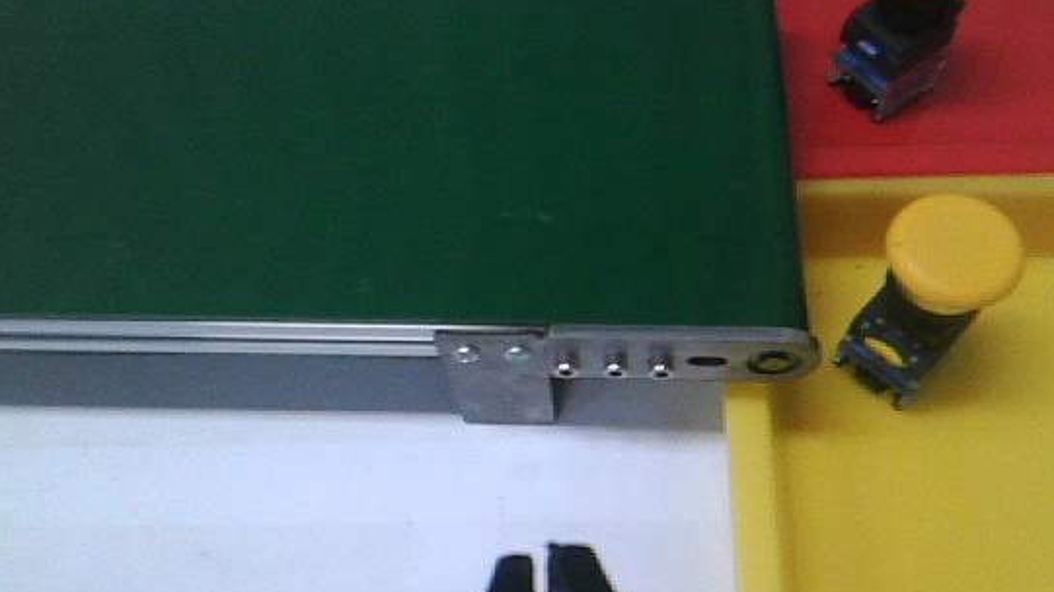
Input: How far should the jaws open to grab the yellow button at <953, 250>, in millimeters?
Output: 37 millimeters
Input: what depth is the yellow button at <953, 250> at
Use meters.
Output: 0.279 meters
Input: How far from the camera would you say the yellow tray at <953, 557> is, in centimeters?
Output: 31.5 centimeters
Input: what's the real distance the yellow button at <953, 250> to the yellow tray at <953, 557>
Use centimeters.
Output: 10.4 centimeters
